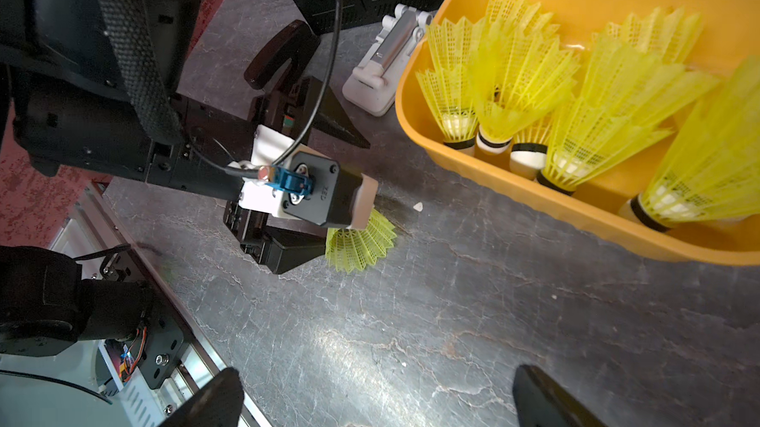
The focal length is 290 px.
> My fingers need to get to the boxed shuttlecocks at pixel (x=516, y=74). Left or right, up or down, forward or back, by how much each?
It needs 0.098 m right, 0.085 m up and 0.166 m forward.
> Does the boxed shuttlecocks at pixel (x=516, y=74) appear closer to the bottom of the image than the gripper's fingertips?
No.
